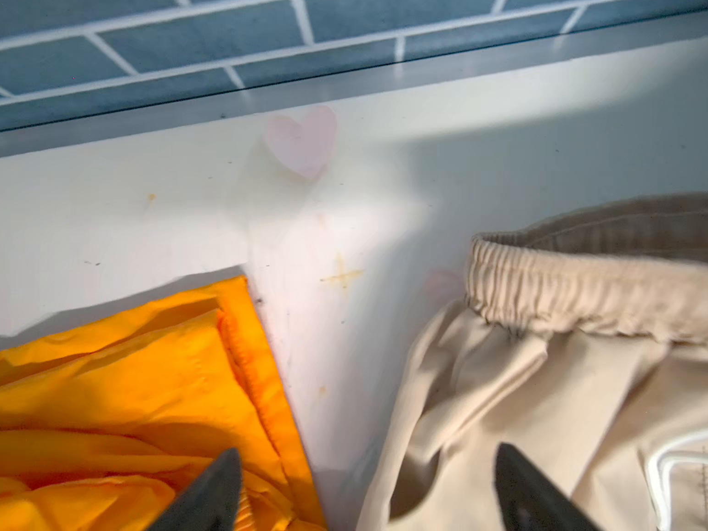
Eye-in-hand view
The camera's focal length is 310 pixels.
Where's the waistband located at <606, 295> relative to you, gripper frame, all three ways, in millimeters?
112 to the right, 17 up, 61 forward
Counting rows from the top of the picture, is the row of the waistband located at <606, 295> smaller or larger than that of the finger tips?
smaller
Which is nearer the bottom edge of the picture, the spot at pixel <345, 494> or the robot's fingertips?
the spot at pixel <345, 494>
